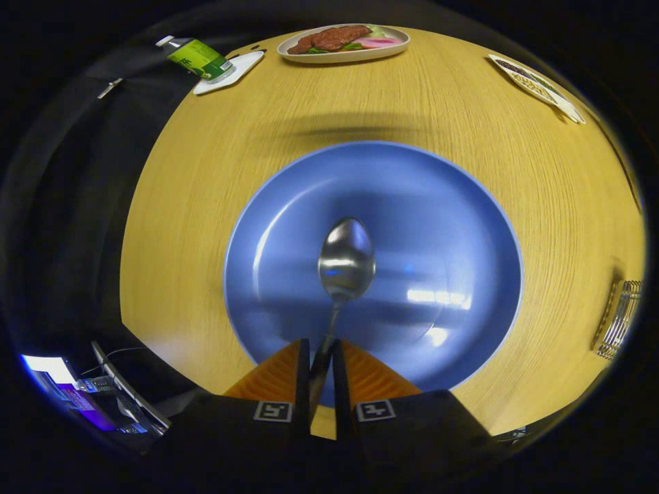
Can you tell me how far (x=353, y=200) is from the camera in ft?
0.530

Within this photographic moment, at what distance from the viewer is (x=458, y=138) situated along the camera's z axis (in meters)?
0.151

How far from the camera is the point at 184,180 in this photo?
24.6 cm

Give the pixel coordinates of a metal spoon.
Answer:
(346, 261)

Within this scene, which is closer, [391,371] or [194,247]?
[391,371]

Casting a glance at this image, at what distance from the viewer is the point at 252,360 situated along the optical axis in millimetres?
147

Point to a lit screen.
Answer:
(59,384)

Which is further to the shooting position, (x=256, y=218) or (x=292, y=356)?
(x=256, y=218)

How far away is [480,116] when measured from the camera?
0.143 metres

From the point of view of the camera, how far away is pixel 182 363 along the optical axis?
22.5 centimetres

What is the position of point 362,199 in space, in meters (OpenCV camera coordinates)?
(0.024, -0.040, 0.160)

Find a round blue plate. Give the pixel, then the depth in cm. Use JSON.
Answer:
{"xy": [288, 226], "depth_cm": 17.4}

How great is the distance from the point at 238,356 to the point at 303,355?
129 mm

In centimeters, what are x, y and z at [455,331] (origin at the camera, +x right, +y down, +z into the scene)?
(8.9, 6.6, 12.9)

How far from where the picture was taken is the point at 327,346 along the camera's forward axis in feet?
0.431

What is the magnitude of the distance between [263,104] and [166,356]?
0.434 metres

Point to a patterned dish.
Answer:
[536, 79]

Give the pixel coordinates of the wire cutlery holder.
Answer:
[617, 320]

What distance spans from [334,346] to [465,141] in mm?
213

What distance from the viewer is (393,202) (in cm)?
15.3

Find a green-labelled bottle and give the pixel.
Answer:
[193, 55]

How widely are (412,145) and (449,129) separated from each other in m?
0.045

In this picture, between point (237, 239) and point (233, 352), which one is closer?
point (237, 239)
